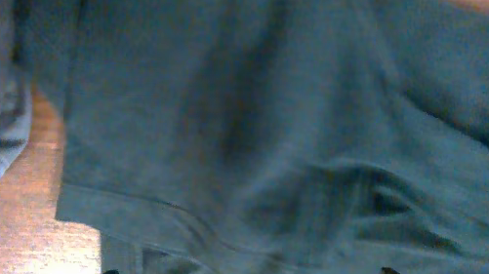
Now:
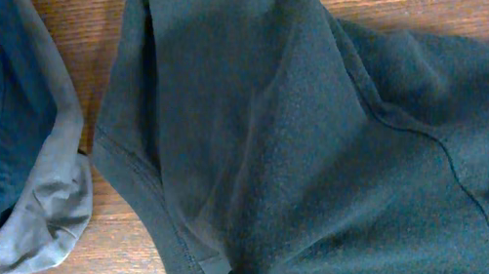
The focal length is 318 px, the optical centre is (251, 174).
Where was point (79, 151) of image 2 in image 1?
[15, 59]
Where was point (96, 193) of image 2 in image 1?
[36, 115]
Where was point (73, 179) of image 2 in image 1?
[6, 93]
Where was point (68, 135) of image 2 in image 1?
[1, 32]
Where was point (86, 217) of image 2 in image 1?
[21, 143]
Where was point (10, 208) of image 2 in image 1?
out of view
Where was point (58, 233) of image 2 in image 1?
out of view
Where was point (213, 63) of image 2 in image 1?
out of view
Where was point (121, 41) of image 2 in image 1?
out of view
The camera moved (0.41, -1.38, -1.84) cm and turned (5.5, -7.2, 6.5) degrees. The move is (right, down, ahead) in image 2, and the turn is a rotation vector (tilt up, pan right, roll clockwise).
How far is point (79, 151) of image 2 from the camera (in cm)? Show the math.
Match in image 1: (15, 59)
Lens distortion: small
With the camera's turn undone = (15, 59) rotated by (-5.5, 7.2, -6.5) degrees = (68, 122)
Shift in y = 122 - 151 = -29 px
Pixels from centre = 122 - 174 = -52 px
Depth = (focal length · move down - pixels from centre · move ahead) / shift = (318 · (-1.38) - (-52) · (-1.84)) / (-29) = (-438.84 - 95.68) / (-29) = -534.52 / (-29) = 18.4 cm
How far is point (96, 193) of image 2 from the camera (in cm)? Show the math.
Match in image 1: (36, 115)
Lens distortion: small
With the camera's turn undone = (36, 115) rotated by (-5.5, 7.2, -6.5) degrees = (88, 170)
Shift in y = 170 - 193 = -23 px
Pixels from centre = 170 - 174 = -4 px
Depth = (focal length · move down - pixels from centre · move ahead) / shift = (318 · (-1.38) - (-4) · (-1.84)) / (-23) = (-438.84 - 7.36) / (-23) = -446.2 / (-23) = 19.4 cm
